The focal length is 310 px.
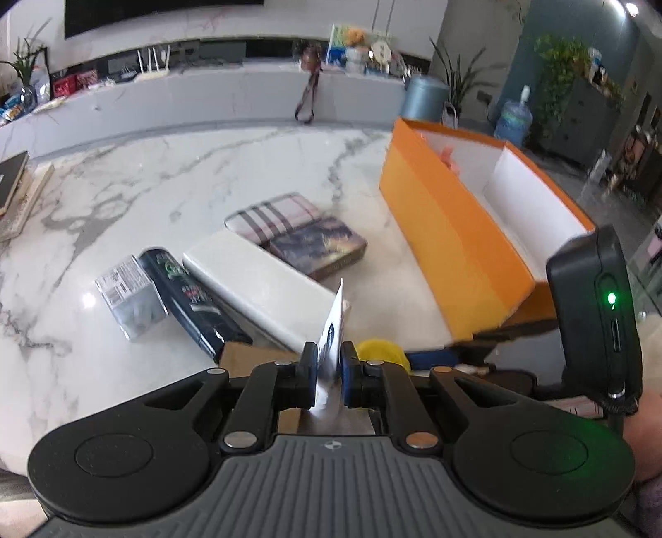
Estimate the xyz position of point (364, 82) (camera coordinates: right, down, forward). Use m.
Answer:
(0.193, -1.146, 1.572)

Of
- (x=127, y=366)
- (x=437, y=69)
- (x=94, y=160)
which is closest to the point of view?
(x=127, y=366)

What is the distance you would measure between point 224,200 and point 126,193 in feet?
0.53

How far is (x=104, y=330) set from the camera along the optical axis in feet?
0.76

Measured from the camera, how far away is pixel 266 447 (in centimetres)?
5.8

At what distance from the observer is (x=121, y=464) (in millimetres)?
42

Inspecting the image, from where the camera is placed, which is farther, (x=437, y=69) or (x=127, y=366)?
(x=437, y=69)

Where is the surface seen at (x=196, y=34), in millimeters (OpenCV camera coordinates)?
(-793, -1409, 1254)

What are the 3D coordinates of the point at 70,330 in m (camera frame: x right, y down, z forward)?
(-0.259, 0.054, 0.220)

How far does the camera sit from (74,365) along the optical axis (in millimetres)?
199

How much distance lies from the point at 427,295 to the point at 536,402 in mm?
269

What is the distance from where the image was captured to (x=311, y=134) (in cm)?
56.6

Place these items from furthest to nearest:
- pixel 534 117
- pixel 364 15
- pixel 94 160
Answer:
pixel 534 117, pixel 364 15, pixel 94 160

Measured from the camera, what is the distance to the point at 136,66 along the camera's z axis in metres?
1.23

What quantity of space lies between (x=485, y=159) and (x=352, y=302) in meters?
0.36

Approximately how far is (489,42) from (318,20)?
4.419 feet

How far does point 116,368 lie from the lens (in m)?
0.21

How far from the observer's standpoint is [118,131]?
1326 mm

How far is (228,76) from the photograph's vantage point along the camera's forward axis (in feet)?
4.40

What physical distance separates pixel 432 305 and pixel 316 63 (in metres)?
1.69

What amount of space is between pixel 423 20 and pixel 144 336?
90.38 inches

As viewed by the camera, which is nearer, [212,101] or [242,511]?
[242,511]

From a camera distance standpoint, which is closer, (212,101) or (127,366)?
(127,366)
